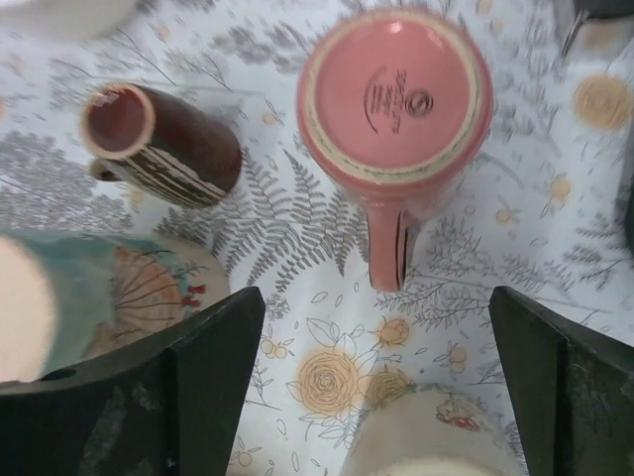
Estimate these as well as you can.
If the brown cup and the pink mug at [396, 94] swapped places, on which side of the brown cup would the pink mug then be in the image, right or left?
left
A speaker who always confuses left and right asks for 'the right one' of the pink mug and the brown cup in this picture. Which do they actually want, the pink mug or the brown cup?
the brown cup
